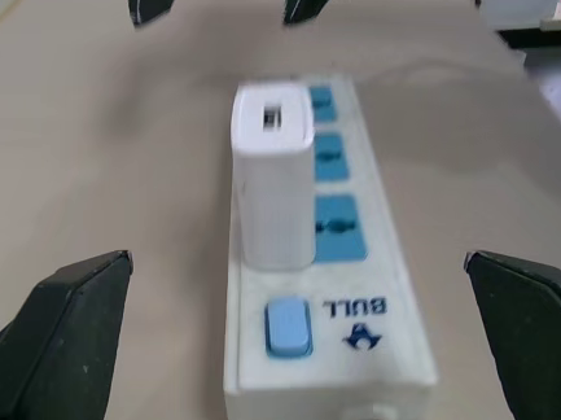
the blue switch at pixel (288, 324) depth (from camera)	14 centimetres
